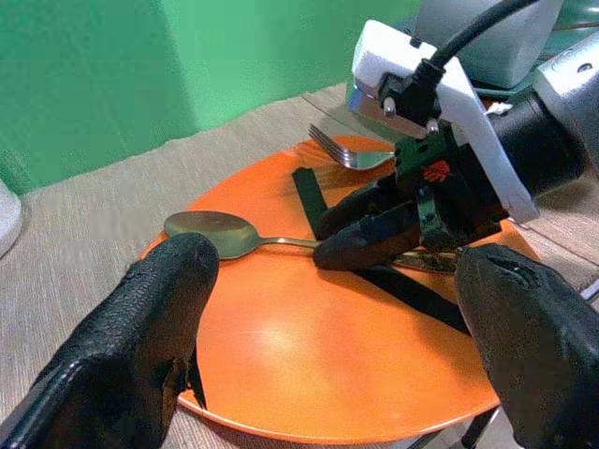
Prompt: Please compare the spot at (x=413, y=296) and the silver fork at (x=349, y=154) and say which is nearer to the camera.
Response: the spot at (x=413, y=296)

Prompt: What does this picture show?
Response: A robot gripper with black fingers reaches over a round orange surface with cutlery on it, in front of a green backdrop.

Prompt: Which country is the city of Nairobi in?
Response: Kenya

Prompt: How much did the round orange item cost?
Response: The photo doesn't show its price, so I can't tell.

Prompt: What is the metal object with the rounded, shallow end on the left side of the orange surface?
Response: It is a spoon.

